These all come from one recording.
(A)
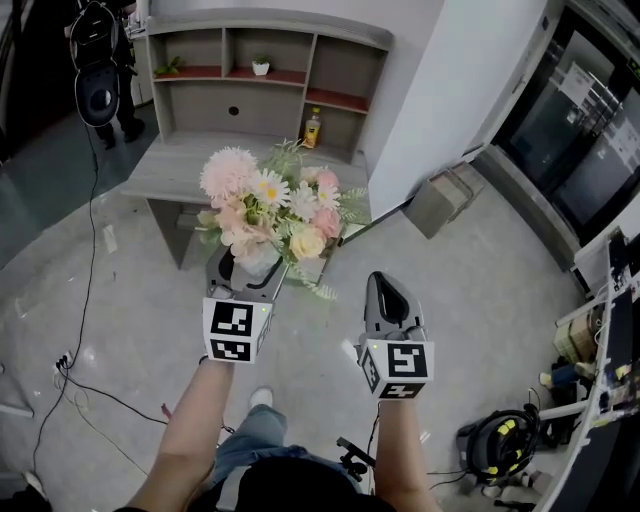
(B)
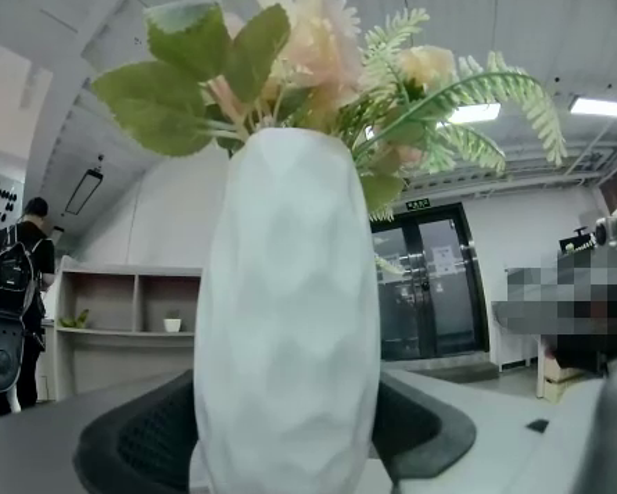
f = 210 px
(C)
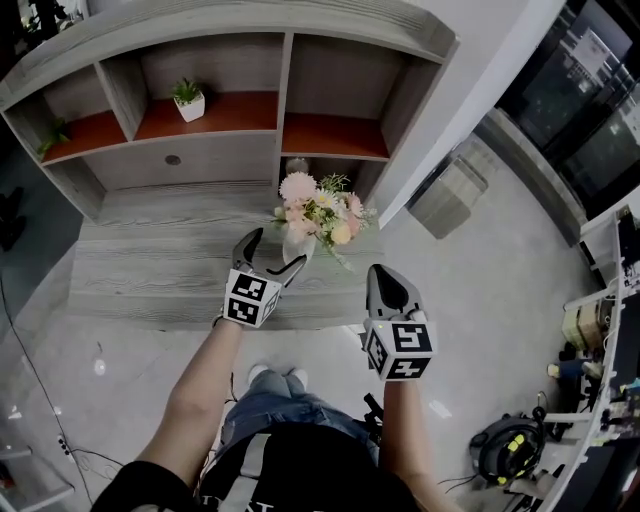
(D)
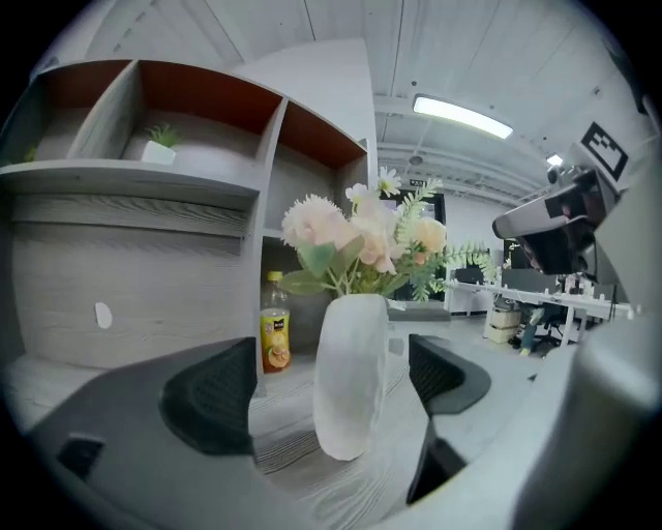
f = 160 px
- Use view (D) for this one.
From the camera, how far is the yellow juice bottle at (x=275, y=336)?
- 0.29 meters.
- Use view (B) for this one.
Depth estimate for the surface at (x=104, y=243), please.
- 2.09 meters.
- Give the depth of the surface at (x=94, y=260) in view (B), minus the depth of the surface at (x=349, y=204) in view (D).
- 1.72 meters.
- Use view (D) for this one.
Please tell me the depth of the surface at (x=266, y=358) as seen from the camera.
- 0.28 meters.
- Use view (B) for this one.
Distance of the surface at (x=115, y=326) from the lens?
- 0.56 meters.
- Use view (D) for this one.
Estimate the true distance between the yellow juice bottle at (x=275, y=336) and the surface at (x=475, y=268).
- 3.17 meters.
